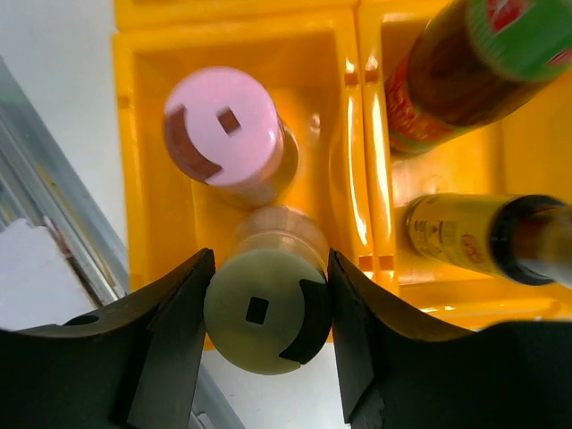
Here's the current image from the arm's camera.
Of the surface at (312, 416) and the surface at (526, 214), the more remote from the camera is the surface at (312, 416).
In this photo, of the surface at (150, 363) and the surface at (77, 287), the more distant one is the surface at (77, 287).
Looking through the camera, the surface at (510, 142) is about 8.8 inches away.
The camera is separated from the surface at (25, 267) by 10.0 inches.
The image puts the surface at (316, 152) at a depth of 9.4 inches.
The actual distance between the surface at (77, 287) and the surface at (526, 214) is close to 10.9 inches.
